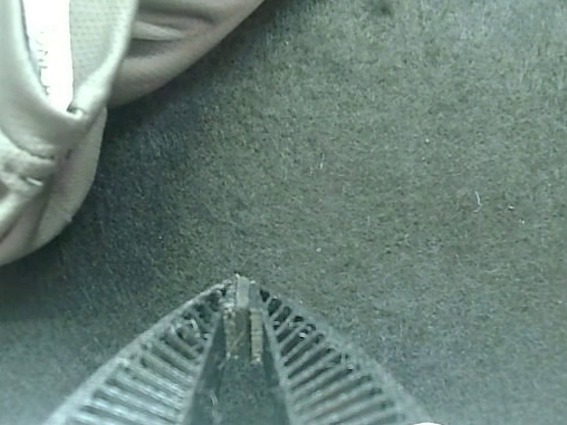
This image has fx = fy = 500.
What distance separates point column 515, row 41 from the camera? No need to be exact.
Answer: The camera is 0.14 metres from point column 515, row 41.
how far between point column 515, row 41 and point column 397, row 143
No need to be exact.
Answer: About 0.04 metres apart.
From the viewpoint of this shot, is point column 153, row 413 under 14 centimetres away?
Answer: Yes
